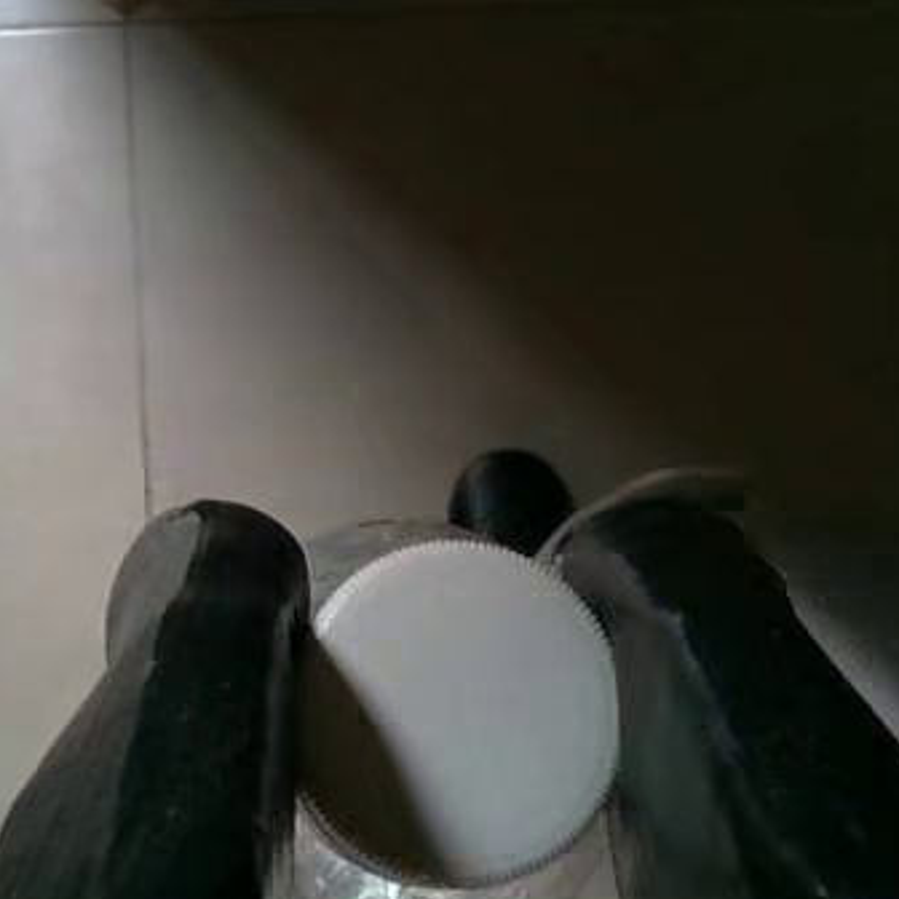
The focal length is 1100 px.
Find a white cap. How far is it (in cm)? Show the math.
Pixel: (461, 710)
Opposite edges: (458, 541), (458, 884)
Size in pixels = 884 - 541 = 343 px
True size: about 2.7 cm
Distance = focal length * true size / size in pixels = 1100 * 2.7 / 343 = 8.7 cm
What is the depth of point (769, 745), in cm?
6.5
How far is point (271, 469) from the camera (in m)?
0.632
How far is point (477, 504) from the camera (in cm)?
61.9
